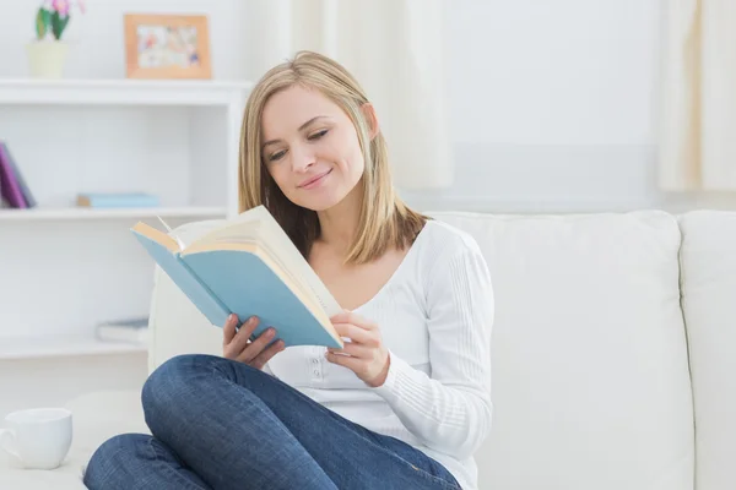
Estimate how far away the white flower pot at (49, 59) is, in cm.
479.2
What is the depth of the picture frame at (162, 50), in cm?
501.2
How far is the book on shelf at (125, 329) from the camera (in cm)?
501.5
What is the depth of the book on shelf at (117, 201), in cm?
495.5
